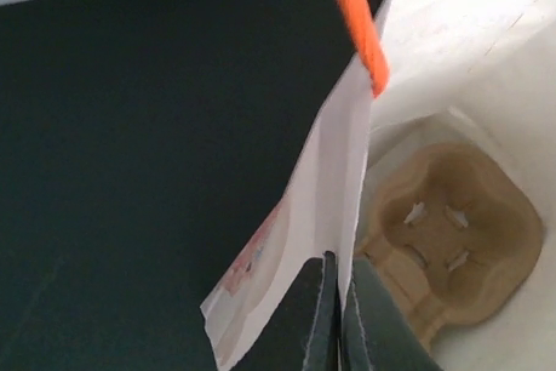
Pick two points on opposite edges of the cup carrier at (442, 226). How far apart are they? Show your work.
True size ≈ 10.5 cm
Endpoints: (399, 166), (501, 307)
Size in pixels = sqrt((501 - 399)^2 + (307 - 166)^2) = 174 px
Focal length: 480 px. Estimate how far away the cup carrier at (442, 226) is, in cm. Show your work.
Depth = focal length * true size / size in pixels = 480 * 10.5 / 174 = 29.0 cm
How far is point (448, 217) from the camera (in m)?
0.321
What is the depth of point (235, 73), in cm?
38.3
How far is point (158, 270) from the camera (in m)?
0.312
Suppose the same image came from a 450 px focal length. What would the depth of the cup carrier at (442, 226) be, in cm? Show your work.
Depth = focal length * true size / size in pixels = 450 * 10.5 / 174 = 27.2 cm
